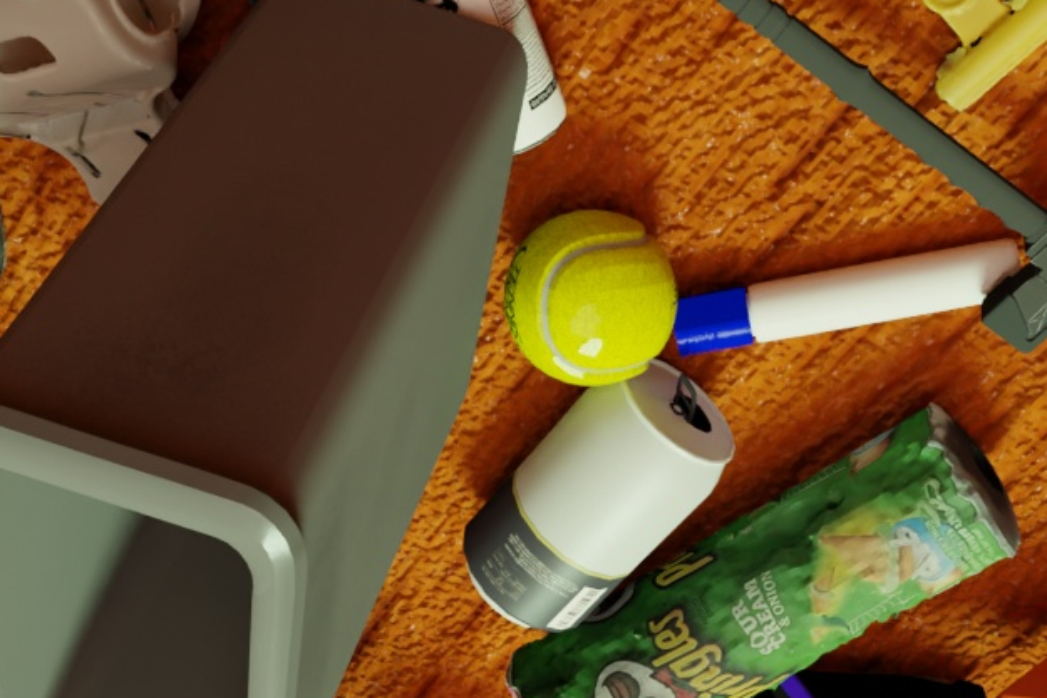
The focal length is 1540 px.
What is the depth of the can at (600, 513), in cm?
62.9
